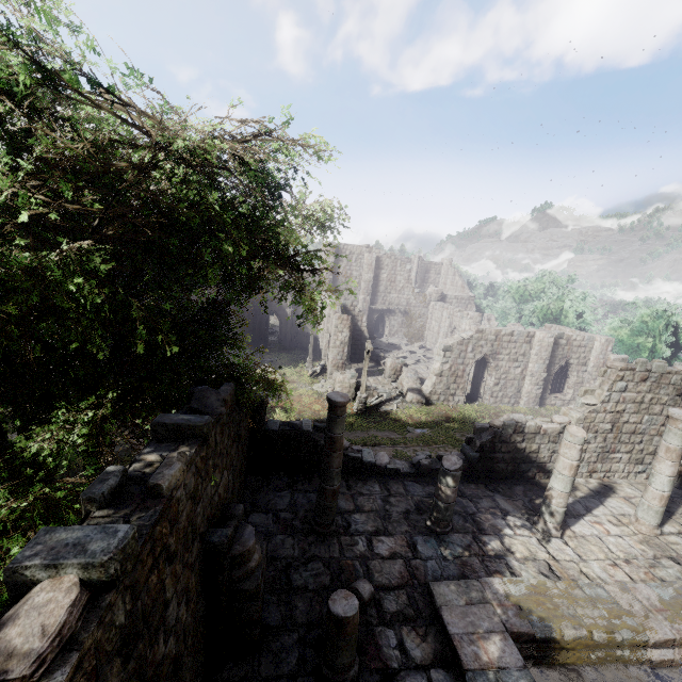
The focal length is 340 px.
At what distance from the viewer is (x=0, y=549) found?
10.4m

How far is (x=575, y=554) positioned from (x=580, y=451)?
2.96 metres

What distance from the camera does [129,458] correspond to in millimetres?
15414

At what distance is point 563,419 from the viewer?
12781 mm

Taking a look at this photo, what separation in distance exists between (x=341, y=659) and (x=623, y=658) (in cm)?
626

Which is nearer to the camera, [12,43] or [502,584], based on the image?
[12,43]

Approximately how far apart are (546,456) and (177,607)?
42.9 feet

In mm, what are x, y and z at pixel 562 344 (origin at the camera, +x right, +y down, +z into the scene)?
(16474, 278, 25406)

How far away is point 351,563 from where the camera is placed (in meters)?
8.68

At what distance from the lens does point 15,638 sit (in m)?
2.24

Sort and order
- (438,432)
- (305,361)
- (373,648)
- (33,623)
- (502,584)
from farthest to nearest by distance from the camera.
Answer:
(305,361)
(438,432)
(502,584)
(373,648)
(33,623)

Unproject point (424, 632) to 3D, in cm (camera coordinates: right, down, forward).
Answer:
(175, 611, 715)

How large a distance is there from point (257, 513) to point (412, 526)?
460 cm

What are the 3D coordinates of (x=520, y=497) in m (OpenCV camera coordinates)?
(6.31, 5.48, 11.98)

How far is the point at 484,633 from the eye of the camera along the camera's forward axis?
6.91 meters

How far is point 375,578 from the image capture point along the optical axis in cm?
833

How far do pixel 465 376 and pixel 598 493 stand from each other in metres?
12.8

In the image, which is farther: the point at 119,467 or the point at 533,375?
the point at 533,375

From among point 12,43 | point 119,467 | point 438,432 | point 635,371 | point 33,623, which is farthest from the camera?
point 438,432

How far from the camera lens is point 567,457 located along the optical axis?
32.0 feet

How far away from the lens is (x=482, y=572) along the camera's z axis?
8.71m

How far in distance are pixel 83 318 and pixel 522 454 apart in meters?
13.9

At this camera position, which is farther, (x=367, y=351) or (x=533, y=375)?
(x=533, y=375)
